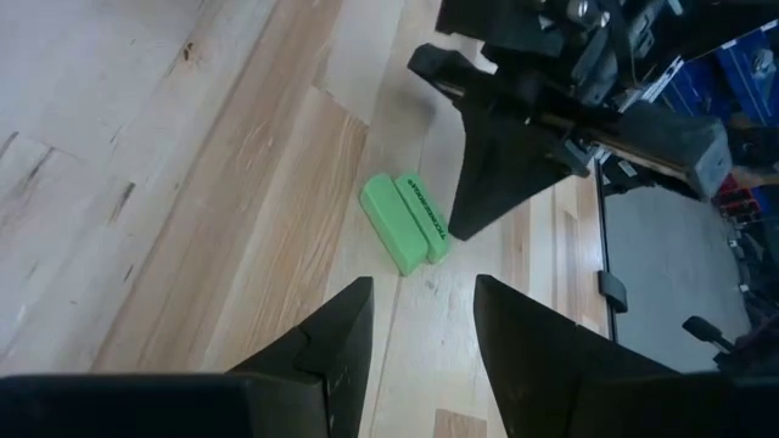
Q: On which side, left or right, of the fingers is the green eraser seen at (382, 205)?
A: left
